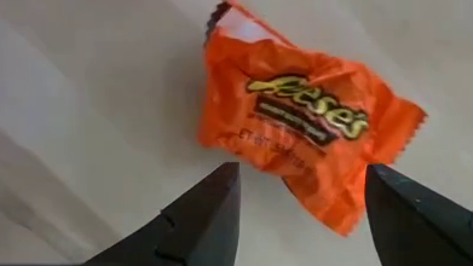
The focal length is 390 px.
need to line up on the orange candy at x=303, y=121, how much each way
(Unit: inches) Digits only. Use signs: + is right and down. -0.1, -0.3
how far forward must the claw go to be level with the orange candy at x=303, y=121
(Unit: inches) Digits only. 1.0
